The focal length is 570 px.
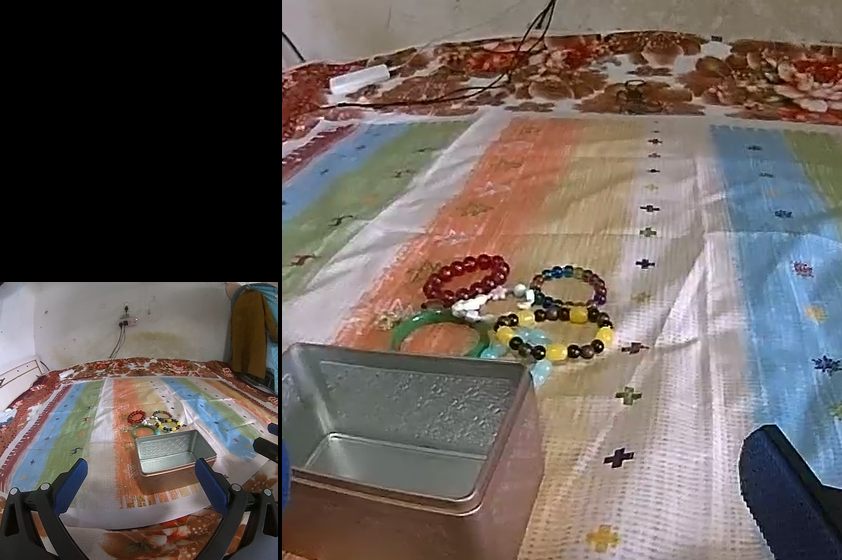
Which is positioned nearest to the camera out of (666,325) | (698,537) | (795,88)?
(698,537)

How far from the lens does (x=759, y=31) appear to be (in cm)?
109.3

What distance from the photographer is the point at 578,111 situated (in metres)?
0.94

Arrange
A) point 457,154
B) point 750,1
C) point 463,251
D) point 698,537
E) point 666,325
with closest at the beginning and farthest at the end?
point 698,537, point 666,325, point 463,251, point 457,154, point 750,1

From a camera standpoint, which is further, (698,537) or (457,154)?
(457,154)

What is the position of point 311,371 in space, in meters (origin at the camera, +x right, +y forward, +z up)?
(-0.142, 0.299, -0.053)

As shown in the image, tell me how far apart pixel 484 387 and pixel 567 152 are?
0.53 m

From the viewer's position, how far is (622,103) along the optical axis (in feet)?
3.24

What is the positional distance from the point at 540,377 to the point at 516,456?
0.436 ft

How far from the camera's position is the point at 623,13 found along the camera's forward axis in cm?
114.4

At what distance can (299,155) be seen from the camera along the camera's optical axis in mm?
845

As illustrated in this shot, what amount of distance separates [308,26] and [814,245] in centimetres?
138.6

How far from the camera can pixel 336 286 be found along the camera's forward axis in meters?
0.48

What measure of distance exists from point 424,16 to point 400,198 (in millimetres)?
804

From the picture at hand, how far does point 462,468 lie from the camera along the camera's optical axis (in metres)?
0.30

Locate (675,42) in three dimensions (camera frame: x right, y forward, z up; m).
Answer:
(0.244, 1.102, 0.496)

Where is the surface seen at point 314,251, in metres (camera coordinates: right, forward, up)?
(-0.255, 0.548, 0.031)

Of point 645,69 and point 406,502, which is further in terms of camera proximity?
point 645,69

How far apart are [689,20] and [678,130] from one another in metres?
0.46

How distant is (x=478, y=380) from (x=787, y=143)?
0.68 meters

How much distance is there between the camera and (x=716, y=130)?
32.73 inches

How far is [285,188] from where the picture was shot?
723 millimetres

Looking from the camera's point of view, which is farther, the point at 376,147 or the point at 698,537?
the point at 376,147
